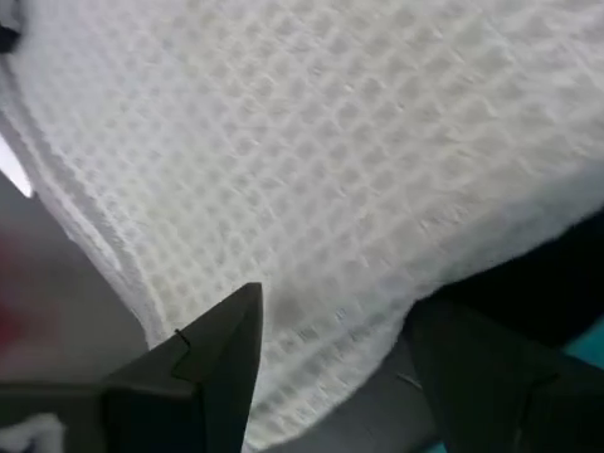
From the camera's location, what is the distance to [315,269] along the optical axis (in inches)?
4.11

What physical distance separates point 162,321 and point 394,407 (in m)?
0.080

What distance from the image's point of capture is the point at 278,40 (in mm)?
100

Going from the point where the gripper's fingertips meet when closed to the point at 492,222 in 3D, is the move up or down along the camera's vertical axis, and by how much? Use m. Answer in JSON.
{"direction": "up", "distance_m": 0.021}

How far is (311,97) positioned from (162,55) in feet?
0.167

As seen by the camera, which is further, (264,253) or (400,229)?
(264,253)

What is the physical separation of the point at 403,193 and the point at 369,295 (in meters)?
0.025

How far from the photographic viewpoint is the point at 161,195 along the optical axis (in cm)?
12.8

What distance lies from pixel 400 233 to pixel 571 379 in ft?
0.138

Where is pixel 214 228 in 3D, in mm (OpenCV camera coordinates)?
(-26, 1, 121)

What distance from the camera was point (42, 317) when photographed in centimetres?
17.7

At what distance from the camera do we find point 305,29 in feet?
0.316

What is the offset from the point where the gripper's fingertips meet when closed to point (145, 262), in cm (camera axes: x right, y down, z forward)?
(-6.1, -0.7, 2.8)

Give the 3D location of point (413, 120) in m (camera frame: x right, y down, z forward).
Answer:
(0.024, -0.023, 0.088)

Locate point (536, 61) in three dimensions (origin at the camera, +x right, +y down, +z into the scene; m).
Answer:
(0.043, -0.030, 0.075)

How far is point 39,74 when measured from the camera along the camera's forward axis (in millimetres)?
147

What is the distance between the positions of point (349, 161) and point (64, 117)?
11.0 centimetres

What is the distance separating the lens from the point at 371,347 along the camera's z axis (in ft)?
0.330

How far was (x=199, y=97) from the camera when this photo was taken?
0.115 meters

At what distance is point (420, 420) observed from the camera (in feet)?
0.331

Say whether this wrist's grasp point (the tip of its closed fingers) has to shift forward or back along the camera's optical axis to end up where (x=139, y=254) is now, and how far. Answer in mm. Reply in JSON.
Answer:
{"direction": "forward", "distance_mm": 28}

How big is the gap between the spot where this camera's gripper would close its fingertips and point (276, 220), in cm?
2.6

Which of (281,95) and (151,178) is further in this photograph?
(151,178)

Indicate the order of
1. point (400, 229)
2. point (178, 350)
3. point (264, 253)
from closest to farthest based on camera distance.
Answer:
1. point (178, 350)
2. point (400, 229)
3. point (264, 253)

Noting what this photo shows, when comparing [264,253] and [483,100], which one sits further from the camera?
[264,253]

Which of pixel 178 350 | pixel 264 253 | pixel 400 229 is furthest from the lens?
pixel 264 253

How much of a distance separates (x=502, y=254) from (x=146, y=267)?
108mm
